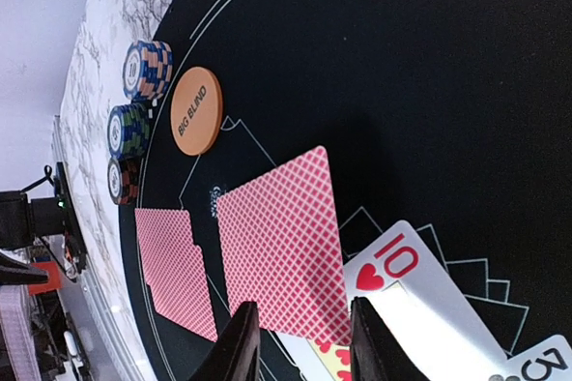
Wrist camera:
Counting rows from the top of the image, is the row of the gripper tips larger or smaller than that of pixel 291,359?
smaller

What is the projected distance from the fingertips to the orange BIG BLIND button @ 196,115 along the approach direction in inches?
about 4.0 inches

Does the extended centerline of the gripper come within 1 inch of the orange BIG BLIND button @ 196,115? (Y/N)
N

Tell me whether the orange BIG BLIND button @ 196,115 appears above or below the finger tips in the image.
above

